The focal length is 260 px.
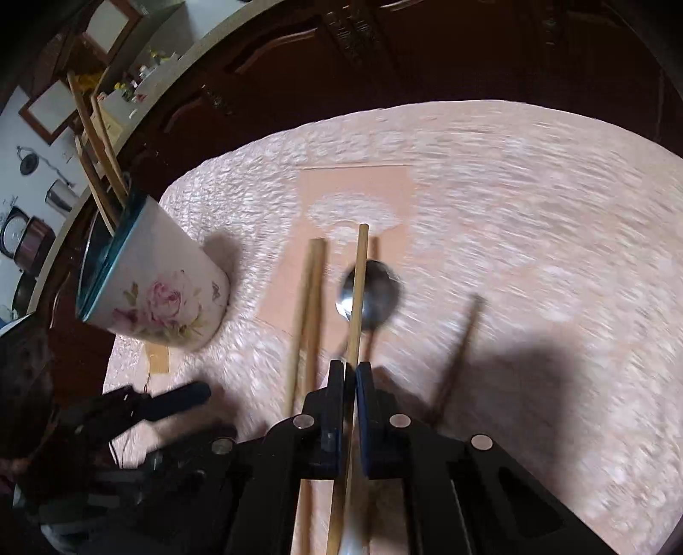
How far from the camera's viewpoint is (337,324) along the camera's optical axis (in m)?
0.157

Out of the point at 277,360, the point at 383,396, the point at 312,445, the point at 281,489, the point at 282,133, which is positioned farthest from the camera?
the point at 282,133

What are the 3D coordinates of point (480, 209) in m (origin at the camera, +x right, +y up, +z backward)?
(0.079, 0.055, -0.131)

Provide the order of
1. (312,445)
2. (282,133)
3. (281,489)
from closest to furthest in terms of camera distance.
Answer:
(281,489) → (312,445) → (282,133)

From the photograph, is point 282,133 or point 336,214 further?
point 282,133

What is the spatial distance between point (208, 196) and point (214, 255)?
82 mm

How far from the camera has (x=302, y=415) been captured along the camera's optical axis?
84mm

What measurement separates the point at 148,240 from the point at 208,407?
13.2cm

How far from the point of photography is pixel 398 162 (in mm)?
153

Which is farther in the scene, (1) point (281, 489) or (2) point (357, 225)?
(2) point (357, 225)

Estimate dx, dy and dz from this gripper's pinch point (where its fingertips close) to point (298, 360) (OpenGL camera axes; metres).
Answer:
(-0.029, 0.002, -0.029)

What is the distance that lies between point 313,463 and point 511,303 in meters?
0.117

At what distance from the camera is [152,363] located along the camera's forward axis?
0.235 m

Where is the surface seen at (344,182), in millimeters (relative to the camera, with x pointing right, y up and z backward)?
(0, 87, -176)

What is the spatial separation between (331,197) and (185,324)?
0.488ft

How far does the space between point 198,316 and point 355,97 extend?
1.990 feet

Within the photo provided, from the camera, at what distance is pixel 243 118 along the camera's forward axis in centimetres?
57.4

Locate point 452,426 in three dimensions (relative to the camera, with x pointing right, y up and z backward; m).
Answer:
(0.052, -0.059, -0.109)

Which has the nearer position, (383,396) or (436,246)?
(383,396)

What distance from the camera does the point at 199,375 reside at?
0.637ft

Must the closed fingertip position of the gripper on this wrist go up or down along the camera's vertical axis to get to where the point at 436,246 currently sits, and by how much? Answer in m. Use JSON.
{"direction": "up", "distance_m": 0.070}

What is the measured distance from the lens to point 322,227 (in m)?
0.187

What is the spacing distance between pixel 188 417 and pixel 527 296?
10.09 inches

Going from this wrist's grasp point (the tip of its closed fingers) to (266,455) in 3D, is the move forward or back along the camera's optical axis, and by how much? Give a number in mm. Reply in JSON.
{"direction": "back", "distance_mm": 66}

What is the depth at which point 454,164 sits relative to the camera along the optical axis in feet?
0.443

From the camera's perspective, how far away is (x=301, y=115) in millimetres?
560

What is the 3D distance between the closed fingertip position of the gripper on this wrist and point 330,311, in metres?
0.047
